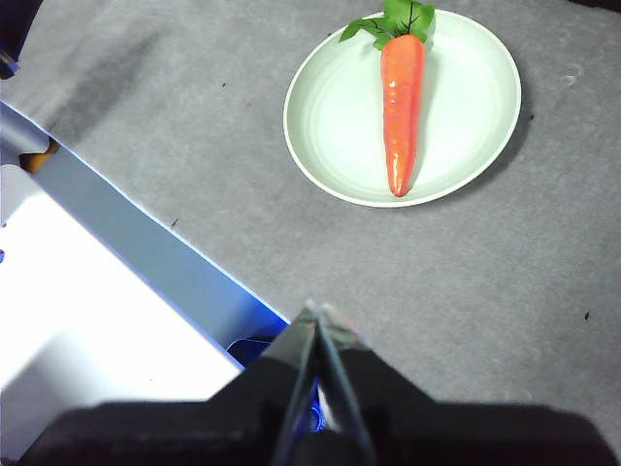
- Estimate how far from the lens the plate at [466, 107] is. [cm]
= 37.9
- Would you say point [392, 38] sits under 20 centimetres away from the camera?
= No
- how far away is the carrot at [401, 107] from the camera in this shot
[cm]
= 36.2
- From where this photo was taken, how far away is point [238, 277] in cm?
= 37.9
